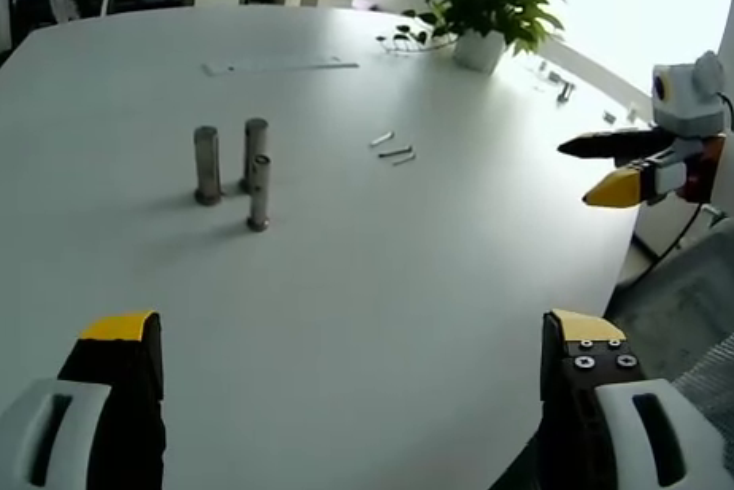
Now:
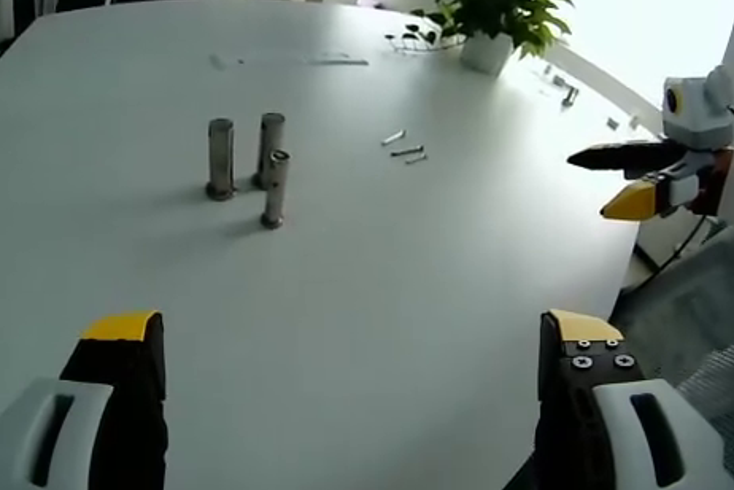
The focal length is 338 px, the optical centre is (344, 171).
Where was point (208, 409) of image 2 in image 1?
[197, 409]
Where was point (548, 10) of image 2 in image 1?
[540, 6]
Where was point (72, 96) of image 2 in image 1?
[66, 107]
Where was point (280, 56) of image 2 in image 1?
[271, 61]
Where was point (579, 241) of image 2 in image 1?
[575, 235]
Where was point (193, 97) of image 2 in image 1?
[184, 105]
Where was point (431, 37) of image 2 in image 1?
[422, 37]
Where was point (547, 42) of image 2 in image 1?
[540, 38]
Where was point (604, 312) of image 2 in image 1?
[599, 308]
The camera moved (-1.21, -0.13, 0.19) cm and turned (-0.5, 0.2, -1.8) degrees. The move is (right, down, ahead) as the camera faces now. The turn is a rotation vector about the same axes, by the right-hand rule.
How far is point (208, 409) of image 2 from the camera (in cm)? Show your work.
Same point in image 1: (197, 409)
Lens distortion: too large to triangulate
Depth by eye ≈ 13.6 cm
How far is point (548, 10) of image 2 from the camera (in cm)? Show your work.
Same point in image 1: (540, 6)
Lens distortion: too large to triangulate
Depth by eye ≈ 70.1 cm
